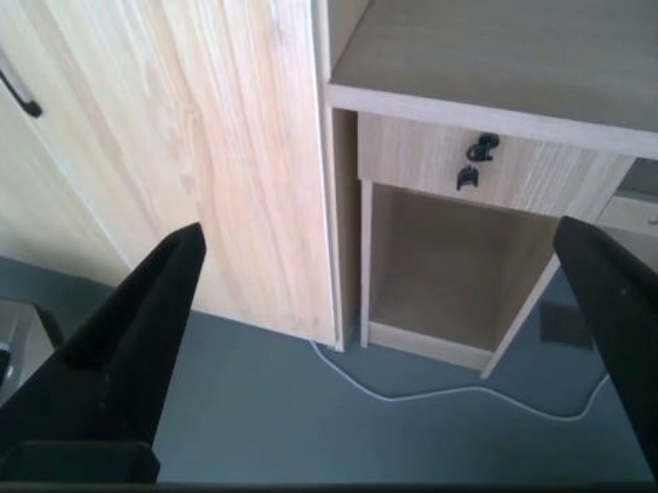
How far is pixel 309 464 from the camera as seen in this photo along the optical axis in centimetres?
93.5

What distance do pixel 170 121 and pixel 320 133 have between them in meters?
0.199

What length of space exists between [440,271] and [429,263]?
0.106 ft

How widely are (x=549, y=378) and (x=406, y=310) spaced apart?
381 mm

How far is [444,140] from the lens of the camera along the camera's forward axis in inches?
20.78

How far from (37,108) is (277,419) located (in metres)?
0.727

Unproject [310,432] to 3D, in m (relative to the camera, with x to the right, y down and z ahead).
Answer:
(-0.039, 0.399, 0.974)

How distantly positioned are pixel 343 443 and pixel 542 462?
0.415 metres

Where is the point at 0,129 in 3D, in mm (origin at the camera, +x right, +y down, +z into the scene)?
(-495, -176, 701)

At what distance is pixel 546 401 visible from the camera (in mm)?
1014

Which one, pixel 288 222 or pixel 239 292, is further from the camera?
pixel 239 292

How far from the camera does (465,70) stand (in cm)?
51.7

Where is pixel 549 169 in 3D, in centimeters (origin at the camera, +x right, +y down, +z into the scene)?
(25.1, -8.8, 52.1)

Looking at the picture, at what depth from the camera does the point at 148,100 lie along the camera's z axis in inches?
22.49

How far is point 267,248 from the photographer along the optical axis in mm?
755

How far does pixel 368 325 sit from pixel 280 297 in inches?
8.62

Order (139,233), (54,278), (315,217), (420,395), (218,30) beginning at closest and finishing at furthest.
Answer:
(218,30) < (315,217) < (139,233) < (420,395) < (54,278)

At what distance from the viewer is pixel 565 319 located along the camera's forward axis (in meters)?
1.125

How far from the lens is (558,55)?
1.754 feet

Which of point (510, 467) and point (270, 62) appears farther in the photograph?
point (510, 467)

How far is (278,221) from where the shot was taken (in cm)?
69.0

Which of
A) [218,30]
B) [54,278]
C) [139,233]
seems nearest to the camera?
[218,30]

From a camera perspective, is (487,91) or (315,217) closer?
(487,91)
